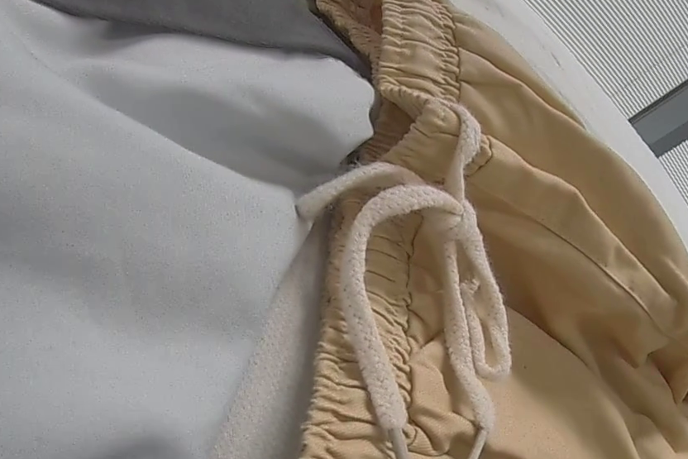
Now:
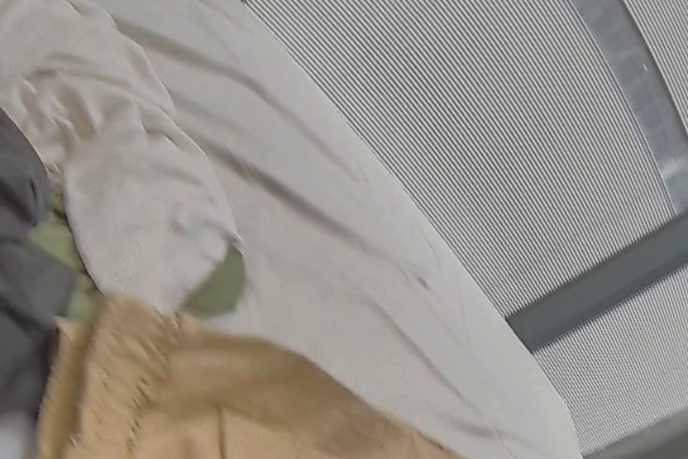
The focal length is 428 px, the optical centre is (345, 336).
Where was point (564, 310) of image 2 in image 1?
[674, 119]
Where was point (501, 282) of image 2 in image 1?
[605, 91]
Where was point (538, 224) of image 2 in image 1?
[640, 25]
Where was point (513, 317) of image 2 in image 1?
[620, 129]
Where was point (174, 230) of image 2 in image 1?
out of view
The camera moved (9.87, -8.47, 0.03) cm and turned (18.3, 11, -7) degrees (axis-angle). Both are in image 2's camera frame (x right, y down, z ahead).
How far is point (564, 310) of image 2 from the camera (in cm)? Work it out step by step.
Same point in image 1: (674, 119)
Lens distortion: too large to triangulate
Depth by eye ~ 134.3 cm
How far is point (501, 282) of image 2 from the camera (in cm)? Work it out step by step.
Same point in image 1: (605, 91)
Lens distortion: too large to triangulate
Depth by eye ~ 138.5 cm
